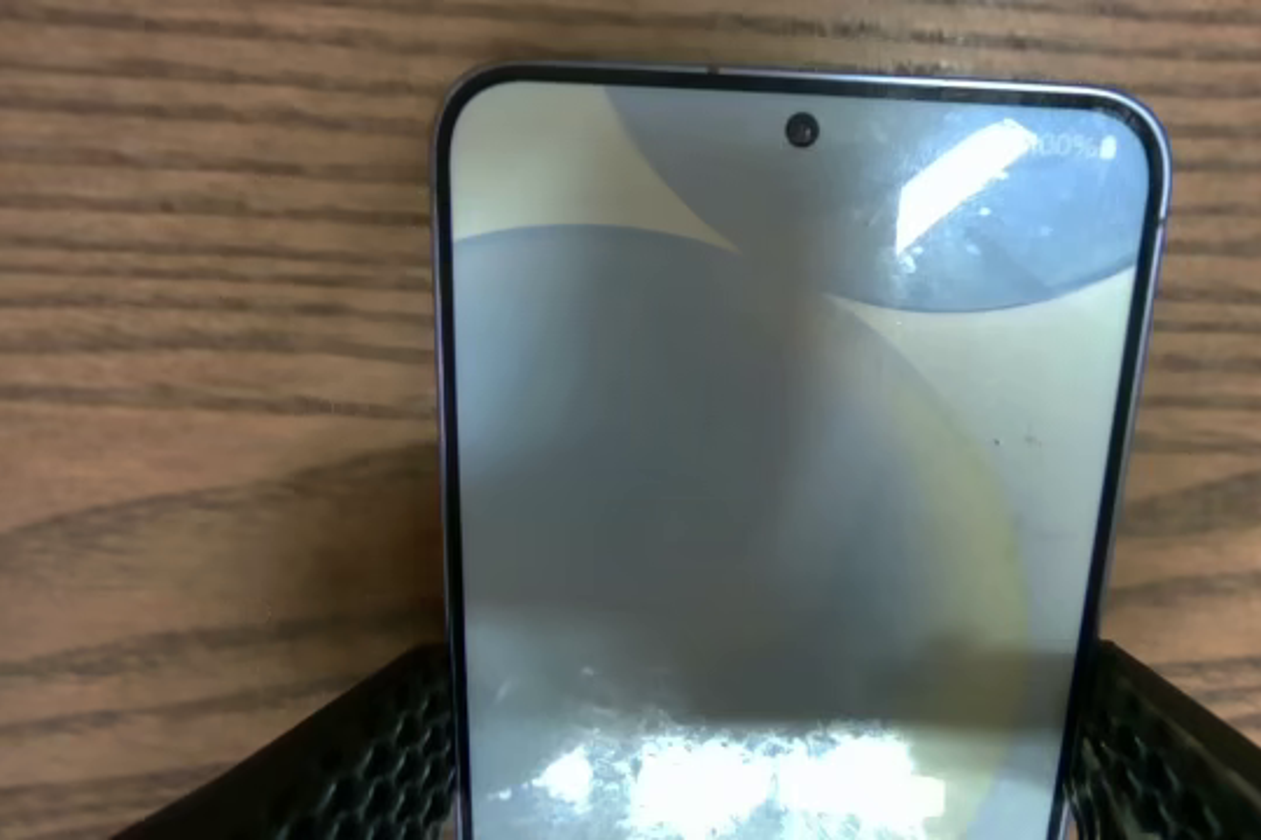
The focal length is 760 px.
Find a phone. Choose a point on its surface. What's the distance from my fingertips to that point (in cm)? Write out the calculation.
Where the fingertips would meet: at (737, 689), depth ≈ 9.5 cm
Phone: at (797, 276), depth ≈ 7.7 cm
Forward = object depth - fingertip depth = 7.7 - 9.5 = -1.8 cm
Right of the fingertips ≈ 0.6 cm
Down from the fingertips ≈ -4.8 cm
Distance = √(forward² + right² + down²) = √((-1.8)² + 0.6² + (-4.8)²) = 5.2 cm
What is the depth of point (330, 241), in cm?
8.6
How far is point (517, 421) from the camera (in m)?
0.080
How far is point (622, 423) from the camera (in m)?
0.080
